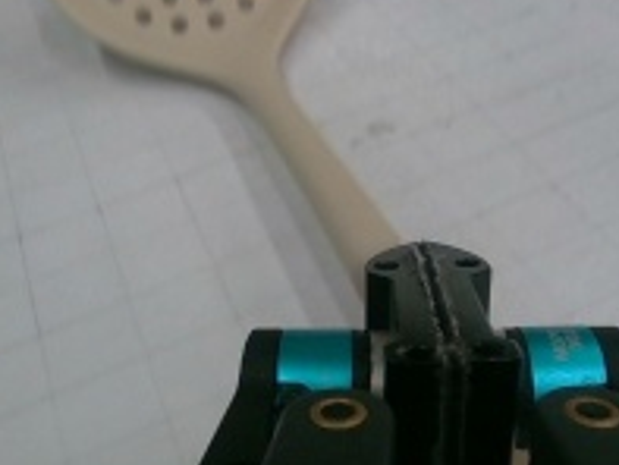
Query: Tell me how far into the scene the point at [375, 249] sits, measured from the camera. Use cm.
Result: 18.1
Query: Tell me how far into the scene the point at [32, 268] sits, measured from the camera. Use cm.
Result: 19.4
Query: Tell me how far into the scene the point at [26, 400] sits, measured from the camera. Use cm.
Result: 16.5
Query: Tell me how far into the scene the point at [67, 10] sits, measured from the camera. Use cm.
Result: 24.1
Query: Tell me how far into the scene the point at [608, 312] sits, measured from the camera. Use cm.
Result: 15.8
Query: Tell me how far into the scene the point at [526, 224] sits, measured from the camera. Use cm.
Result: 18.0
